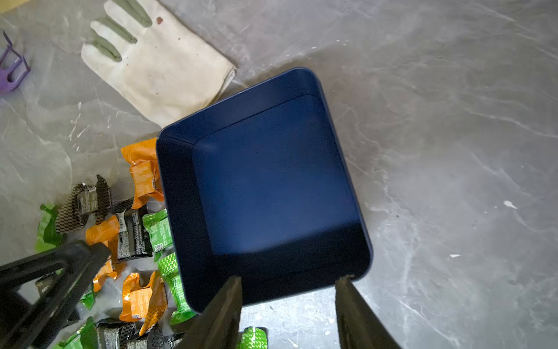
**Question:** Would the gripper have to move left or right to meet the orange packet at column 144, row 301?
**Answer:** For the orange packet at column 144, row 301, it's left.

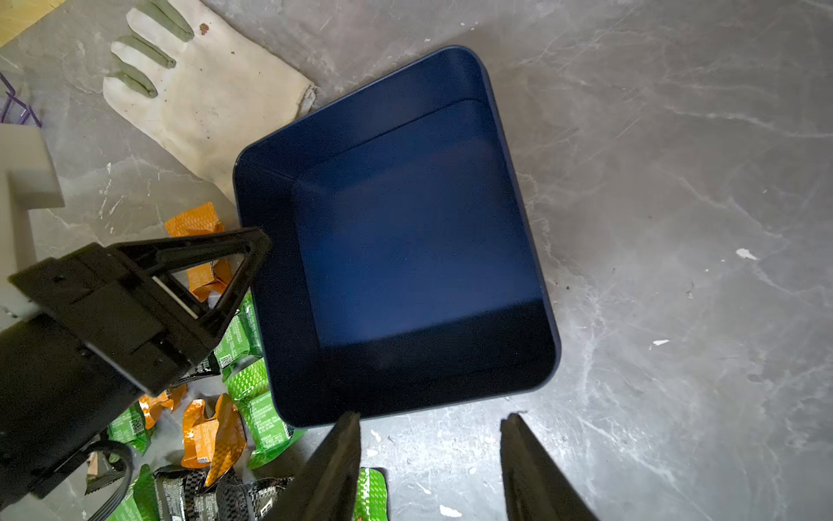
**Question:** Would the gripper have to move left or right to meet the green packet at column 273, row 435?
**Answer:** For the green packet at column 273, row 435, it's left.

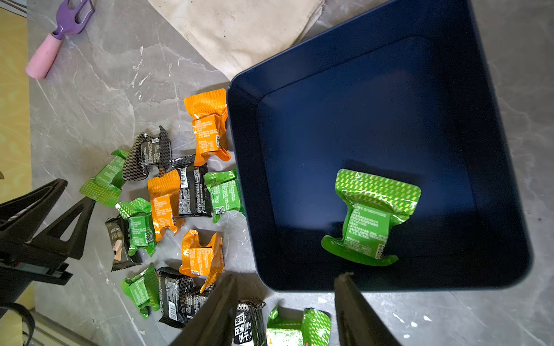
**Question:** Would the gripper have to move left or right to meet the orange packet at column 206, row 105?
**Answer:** For the orange packet at column 206, row 105, it's left.

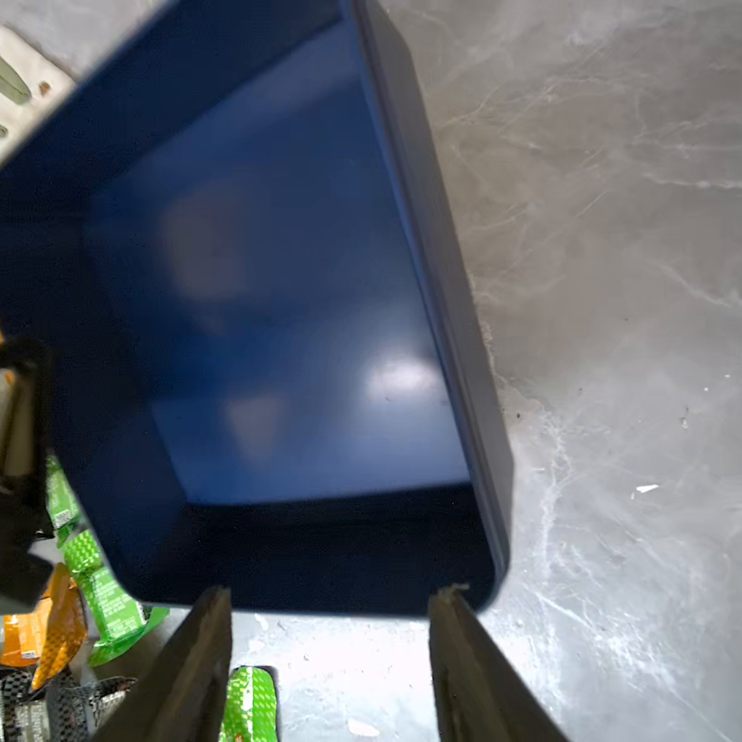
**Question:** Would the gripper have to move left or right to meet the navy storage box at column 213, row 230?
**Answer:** For the navy storage box at column 213, row 230, it's left.

